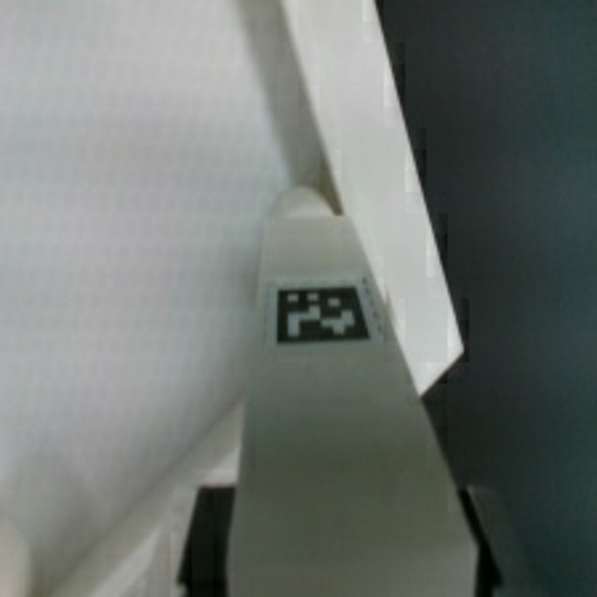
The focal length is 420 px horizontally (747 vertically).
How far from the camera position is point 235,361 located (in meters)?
0.19

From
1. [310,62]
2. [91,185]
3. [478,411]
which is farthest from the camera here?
[478,411]

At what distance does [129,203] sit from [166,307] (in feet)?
0.09

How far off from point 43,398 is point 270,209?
0.11 meters

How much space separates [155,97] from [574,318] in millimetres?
197

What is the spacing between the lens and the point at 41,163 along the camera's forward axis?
0.17 m

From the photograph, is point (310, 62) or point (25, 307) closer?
point (310, 62)

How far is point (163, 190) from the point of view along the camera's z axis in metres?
0.17

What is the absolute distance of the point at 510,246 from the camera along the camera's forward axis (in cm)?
19.2

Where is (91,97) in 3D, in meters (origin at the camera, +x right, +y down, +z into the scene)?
(-0.083, -0.044, 0.167)

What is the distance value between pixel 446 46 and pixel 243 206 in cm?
9.3

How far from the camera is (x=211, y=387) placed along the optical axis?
19.1 cm

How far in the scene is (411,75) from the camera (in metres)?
0.18

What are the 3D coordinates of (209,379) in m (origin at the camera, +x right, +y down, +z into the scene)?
(-0.042, 0.022, 0.190)

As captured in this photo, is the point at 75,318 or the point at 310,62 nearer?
the point at 310,62

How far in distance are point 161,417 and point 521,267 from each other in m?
0.17

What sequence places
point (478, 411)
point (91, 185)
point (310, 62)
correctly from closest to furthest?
point (310, 62)
point (91, 185)
point (478, 411)

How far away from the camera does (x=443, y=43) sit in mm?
176

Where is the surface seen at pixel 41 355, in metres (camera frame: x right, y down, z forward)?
(-0.113, 0.015, 0.182)

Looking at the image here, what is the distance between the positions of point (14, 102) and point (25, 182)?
0.02 meters

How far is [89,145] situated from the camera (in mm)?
170

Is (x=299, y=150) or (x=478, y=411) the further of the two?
(x=478, y=411)

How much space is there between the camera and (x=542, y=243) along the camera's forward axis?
193mm
